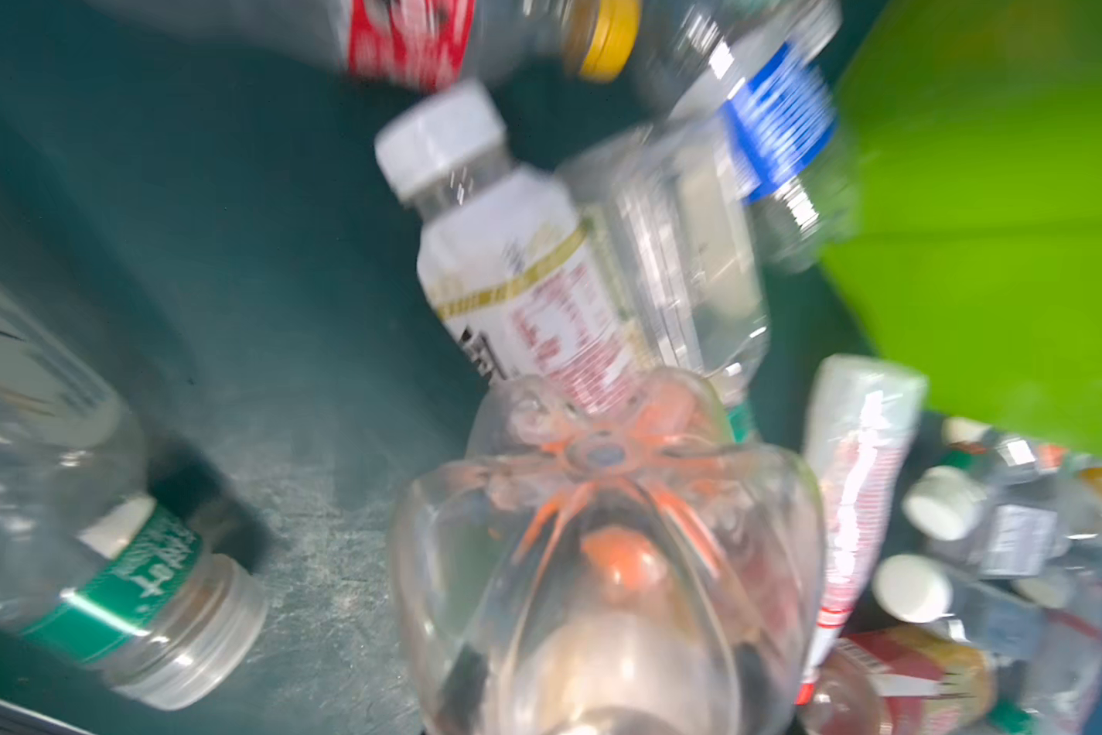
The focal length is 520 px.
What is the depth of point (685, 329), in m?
0.20
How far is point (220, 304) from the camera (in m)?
0.17
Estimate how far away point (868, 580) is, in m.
0.38
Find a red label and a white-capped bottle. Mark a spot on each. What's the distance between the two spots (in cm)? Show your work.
Red label: pixel (413, 3), depth ≈ 13.8 cm
White-capped bottle: pixel (511, 274), depth ≈ 16.1 cm
Gap across the image ≈ 6.8 cm
Depth gap = 16.1 − 13.8 = 2.3 cm
Total distance = √(gap across the image² + depth gap²) = √(6.8² + 2.3²) = 7.2 cm
